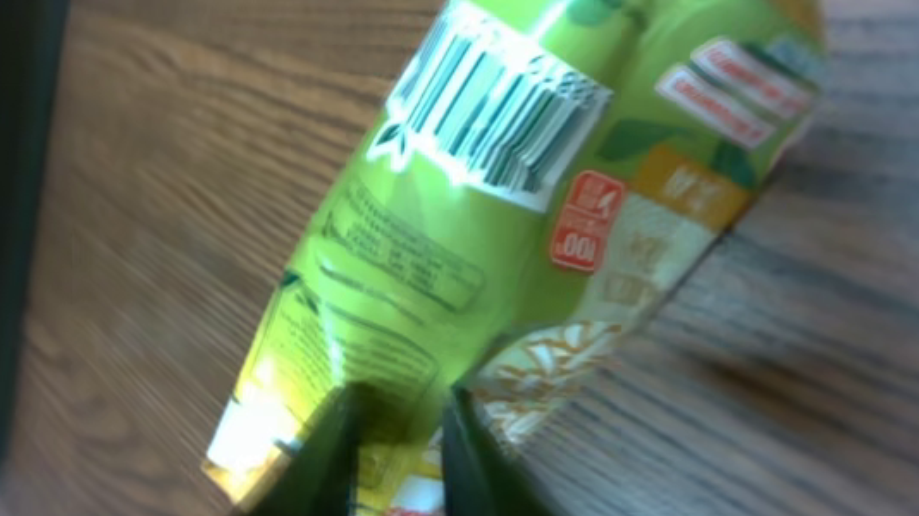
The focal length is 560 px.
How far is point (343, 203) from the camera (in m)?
0.088
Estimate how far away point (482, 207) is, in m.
0.079
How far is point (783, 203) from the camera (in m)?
0.102
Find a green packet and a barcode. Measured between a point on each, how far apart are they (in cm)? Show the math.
Green packet: at (594, 119), depth ≈ 7.6 cm
Barcode: at (494, 107), depth ≈ 7.5 cm
Difference in the image plane ≈ 1.4 cm
Depth difference = 7.6 - 7.5 = 0.1 cm
Total distance = √(difference in the image plane² + depth difference²) = √(1.4² + 0.1²) = 1.4 cm
